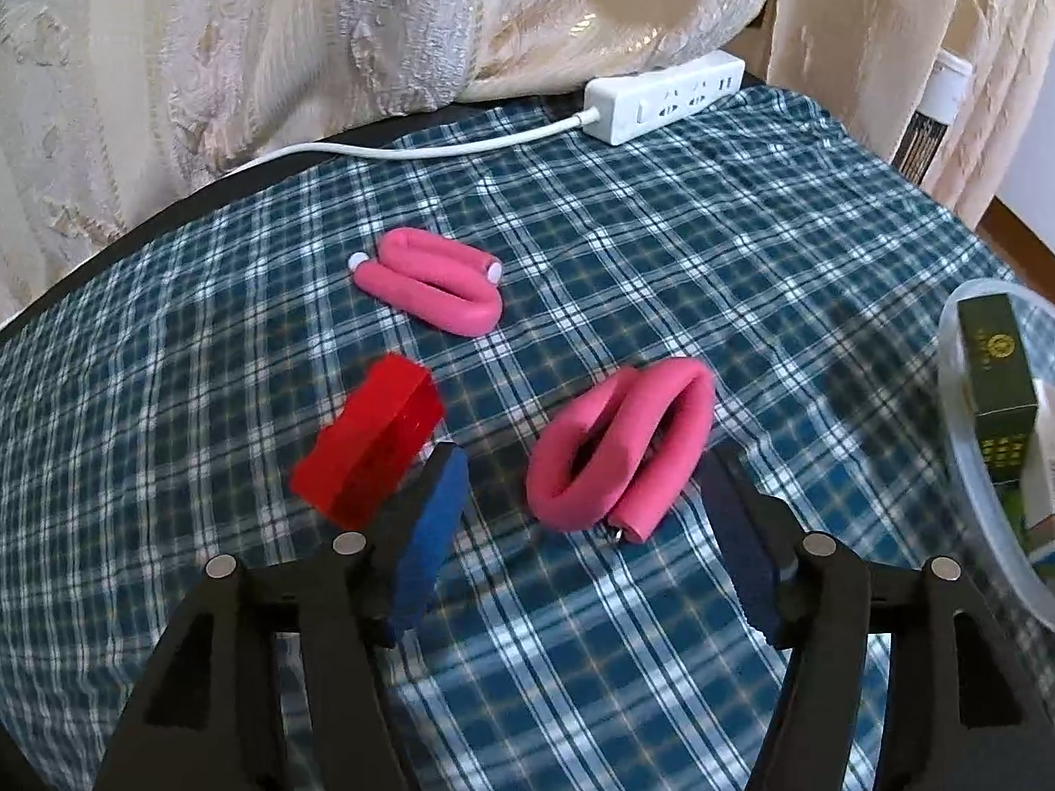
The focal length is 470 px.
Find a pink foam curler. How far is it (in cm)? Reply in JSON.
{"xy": [627, 405], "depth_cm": 15.5}
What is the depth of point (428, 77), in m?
0.283
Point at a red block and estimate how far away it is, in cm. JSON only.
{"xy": [359, 459], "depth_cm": 13.4}
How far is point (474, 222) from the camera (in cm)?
25.8
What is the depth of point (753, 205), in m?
0.282
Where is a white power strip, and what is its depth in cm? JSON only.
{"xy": [632, 105], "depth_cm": 30.2}
